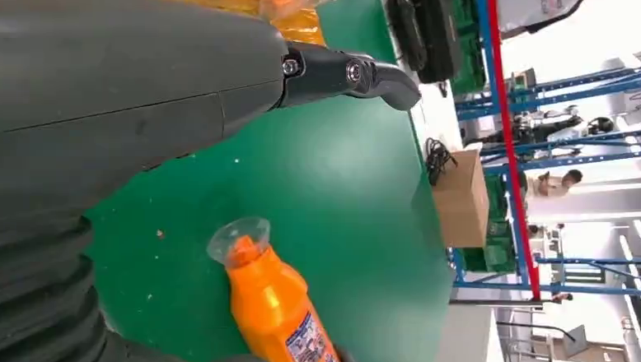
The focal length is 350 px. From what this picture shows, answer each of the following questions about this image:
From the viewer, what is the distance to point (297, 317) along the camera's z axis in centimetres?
34.4

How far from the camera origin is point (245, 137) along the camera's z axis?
42.1 centimetres

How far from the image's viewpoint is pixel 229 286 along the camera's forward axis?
0.375 m

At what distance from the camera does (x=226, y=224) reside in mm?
381

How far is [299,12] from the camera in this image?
1.691 ft

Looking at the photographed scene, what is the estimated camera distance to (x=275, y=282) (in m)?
0.343

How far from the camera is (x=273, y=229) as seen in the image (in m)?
0.442

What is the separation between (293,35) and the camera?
1.658 ft
